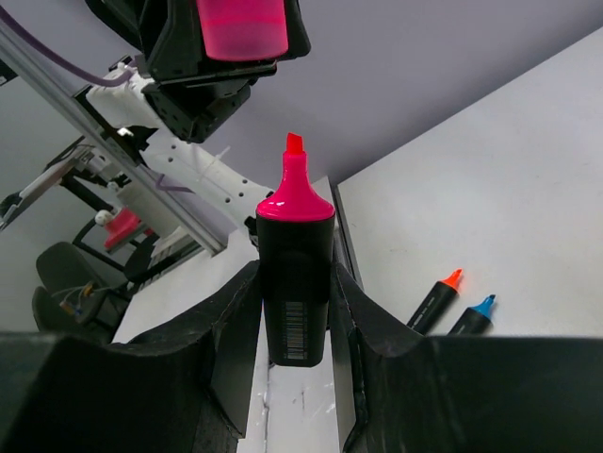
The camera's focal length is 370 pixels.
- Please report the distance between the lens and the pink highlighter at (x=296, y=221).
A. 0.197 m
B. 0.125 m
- B
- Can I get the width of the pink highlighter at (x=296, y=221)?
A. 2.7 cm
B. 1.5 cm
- A
